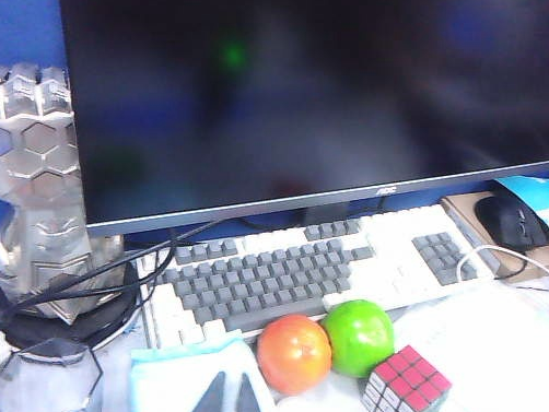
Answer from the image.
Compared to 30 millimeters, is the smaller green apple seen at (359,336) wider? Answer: yes
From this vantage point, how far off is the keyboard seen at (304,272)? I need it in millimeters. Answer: approx. 601 millimeters
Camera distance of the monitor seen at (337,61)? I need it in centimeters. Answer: approx. 41.4 centimeters
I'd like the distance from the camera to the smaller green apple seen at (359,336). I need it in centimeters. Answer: approx. 50.3 centimeters
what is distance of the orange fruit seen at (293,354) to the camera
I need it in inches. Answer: approx. 18.9 inches
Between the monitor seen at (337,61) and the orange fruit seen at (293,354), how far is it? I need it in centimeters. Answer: approx. 27.8 centimeters
